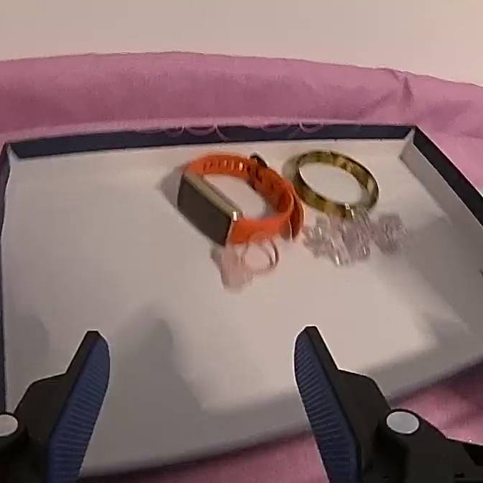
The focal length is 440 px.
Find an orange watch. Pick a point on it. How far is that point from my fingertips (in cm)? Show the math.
Where the fingertips would meet: pixel (199, 342), depth ≈ 13.1 cm
Orange watch: pixel (202, 203), depth ≈ 23.0 cm
Ahead = object depth − fingertip depth = 23.0 − 13.1 = 9.9 cm
Right of the fingertips ≈ 0.1 cm
Down from the fingertips ≈ -4.8 cm
Straight-line distance = √(ahead² + right² + down²) = √(9.9² + 0.1² + (-4.8)²) = 11.0 cm
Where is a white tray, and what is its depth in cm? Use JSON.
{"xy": [98, 248], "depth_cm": 22.1}
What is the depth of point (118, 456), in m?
0.149
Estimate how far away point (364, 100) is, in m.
0.361
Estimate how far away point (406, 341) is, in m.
0.204
